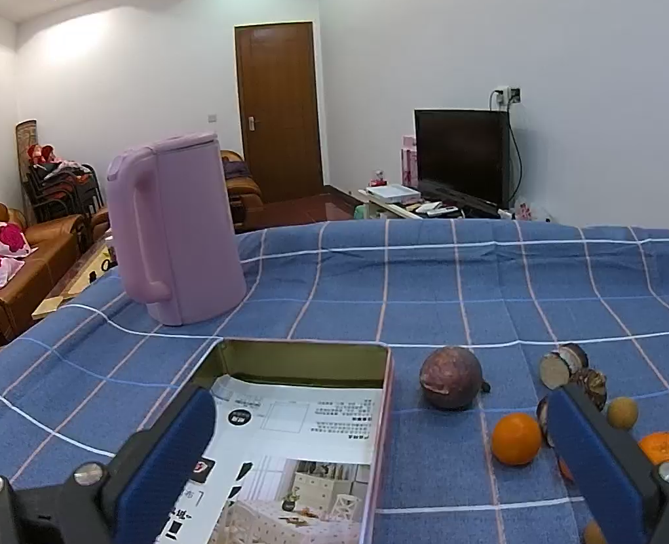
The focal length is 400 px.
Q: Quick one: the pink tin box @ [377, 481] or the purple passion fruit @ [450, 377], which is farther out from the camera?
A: purple passion fruit
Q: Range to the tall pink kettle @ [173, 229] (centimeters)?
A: 42.5
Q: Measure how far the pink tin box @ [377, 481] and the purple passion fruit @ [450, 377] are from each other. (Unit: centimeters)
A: 10.6
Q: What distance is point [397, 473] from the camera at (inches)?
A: 9.4
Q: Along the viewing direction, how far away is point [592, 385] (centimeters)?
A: 24.6
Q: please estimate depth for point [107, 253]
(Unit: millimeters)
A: 1850
